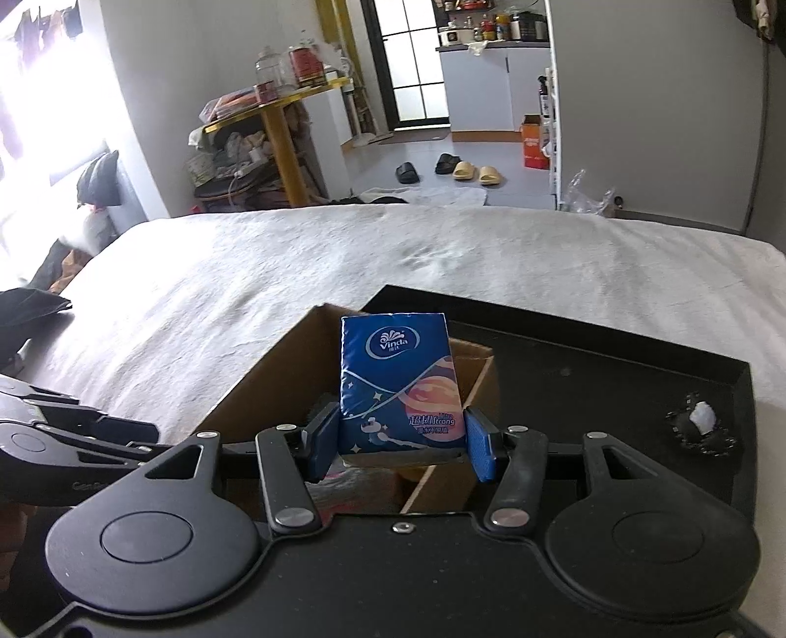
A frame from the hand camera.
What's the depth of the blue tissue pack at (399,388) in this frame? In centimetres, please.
about 12.7 cm

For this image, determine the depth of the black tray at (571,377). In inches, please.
about 12.0 in

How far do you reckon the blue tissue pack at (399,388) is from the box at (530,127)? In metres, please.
about 2.053 m

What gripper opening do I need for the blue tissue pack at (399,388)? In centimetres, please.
about 4.1 cm

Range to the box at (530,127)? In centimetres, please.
about 171.2 cm

